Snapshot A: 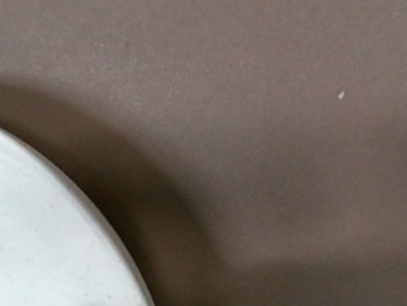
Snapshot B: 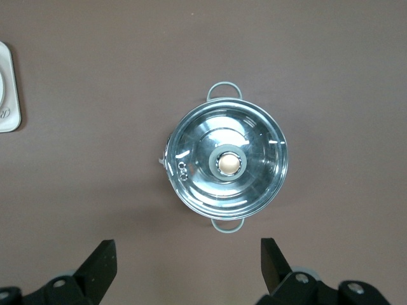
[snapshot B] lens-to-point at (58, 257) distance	0.646 m
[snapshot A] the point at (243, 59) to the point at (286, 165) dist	0.034 m
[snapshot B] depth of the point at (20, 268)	0.649 m
